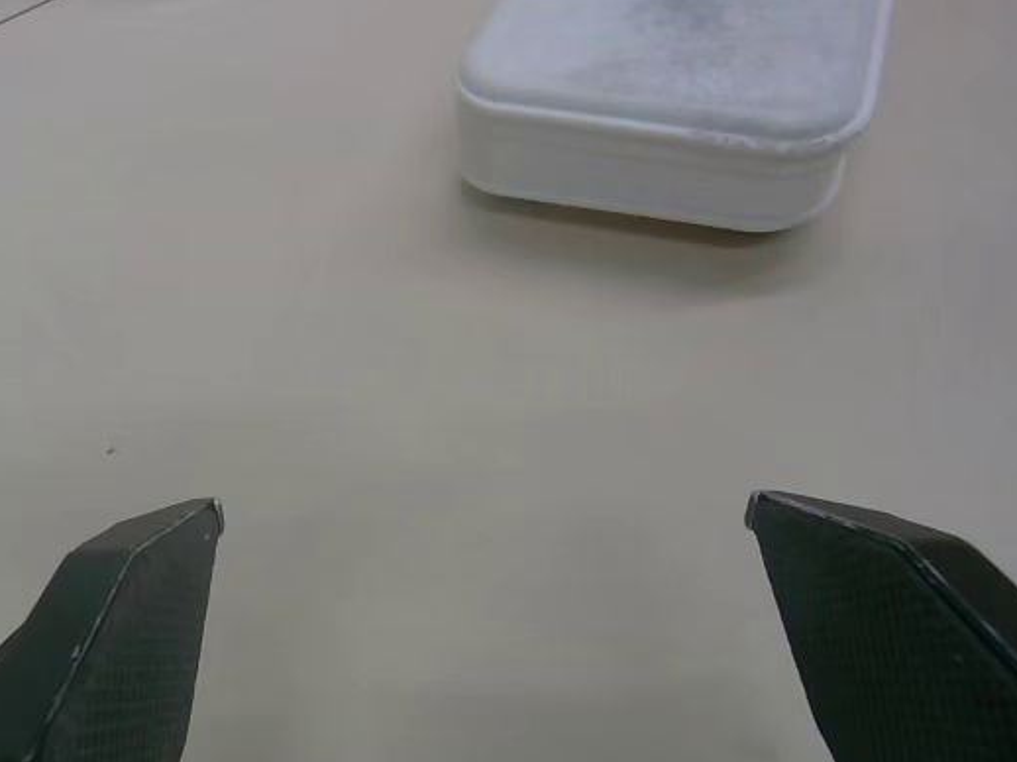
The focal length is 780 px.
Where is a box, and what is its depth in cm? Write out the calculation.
Position in the image: (674, 81)
Edges: (458, 112), (872, 112)
Size in the image = 872 - 458 = 414 px
Actual size ~ 7.8 cm
Distance = focal length * actual size / size in the image = 780 * 7.8 / 414 = 14.7 cm
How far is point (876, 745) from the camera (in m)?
0.075
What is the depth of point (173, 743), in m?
0.079
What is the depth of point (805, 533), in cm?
8.8
